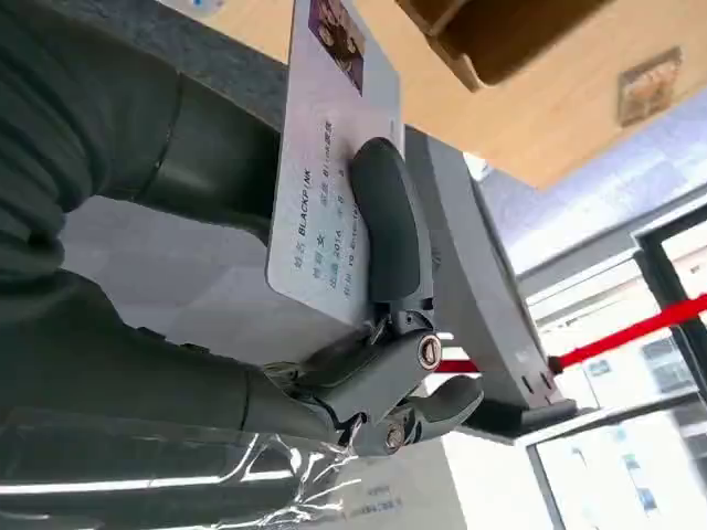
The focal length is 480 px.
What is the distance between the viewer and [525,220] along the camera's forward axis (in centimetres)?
290.2

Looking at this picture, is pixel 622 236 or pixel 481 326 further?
pixel 622 236

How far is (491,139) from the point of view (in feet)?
1.574

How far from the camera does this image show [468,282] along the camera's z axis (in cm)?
129.4

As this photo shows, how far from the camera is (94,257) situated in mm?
2062

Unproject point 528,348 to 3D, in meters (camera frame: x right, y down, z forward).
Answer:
(0.503, 0.240, 1.329)

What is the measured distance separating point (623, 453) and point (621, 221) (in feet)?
5.831

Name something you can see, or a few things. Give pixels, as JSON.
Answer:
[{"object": "card", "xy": [329, 166]}]

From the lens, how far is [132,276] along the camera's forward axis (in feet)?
7.447

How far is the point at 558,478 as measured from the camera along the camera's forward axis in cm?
375.7

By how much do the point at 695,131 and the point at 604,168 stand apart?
1.635ft

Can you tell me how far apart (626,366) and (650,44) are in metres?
3.823

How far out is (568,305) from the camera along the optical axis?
13.226ft

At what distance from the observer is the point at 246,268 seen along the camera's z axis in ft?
8.151

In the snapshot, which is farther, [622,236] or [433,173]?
[622,236]

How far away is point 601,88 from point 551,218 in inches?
107.97

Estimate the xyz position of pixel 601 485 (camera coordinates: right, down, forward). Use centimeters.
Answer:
(192.5, 171.6, 351.6)

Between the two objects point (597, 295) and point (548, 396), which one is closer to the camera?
point (548, 396)
